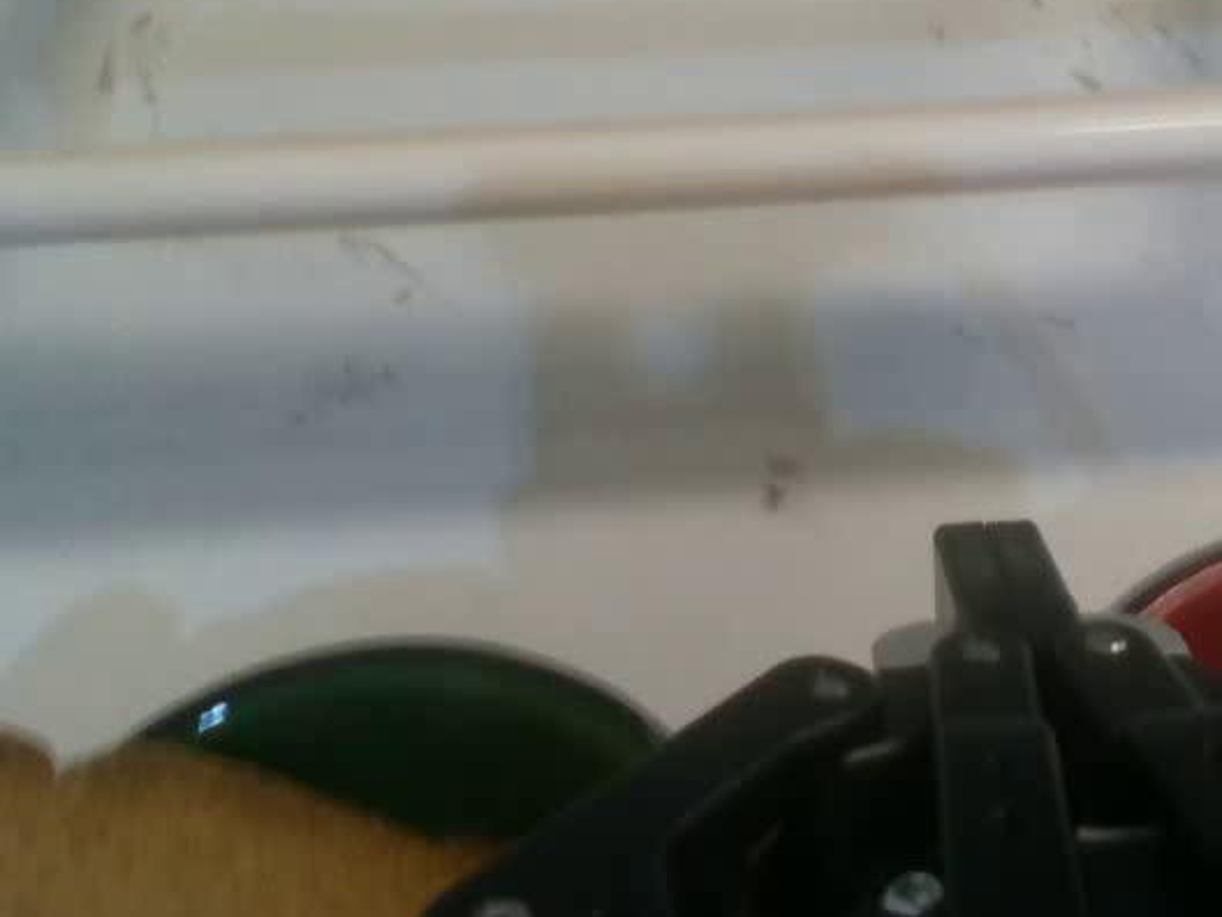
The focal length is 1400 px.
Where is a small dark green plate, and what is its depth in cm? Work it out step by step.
Position in the image: (445, 737)
Edges: (376, 811), (432, 642)
Span in pixels = √((432 - 376)² + (811 - 642)²) = 178 px
True span ≈ 3.2 cm
Distance = focal length × true span / span in pixels = 1400 × 3.2 / 178 = 25.2 cm
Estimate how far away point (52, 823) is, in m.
0.229
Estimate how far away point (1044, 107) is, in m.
0.260
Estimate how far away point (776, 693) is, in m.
0.130
